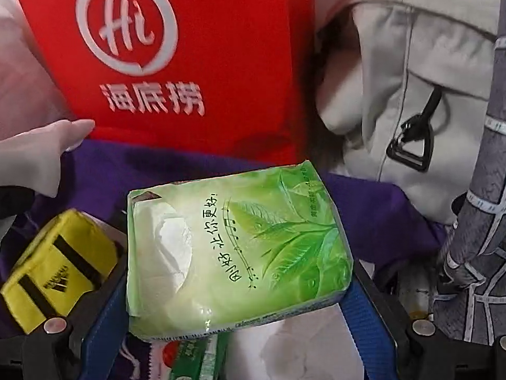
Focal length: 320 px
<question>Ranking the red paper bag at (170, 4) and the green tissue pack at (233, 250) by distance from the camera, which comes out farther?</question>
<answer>the red paper bag</answer>
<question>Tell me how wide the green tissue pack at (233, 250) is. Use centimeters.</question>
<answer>5.3 centimeters</answer>
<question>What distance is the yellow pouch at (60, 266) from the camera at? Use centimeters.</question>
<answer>22.1 centimeters</answer>
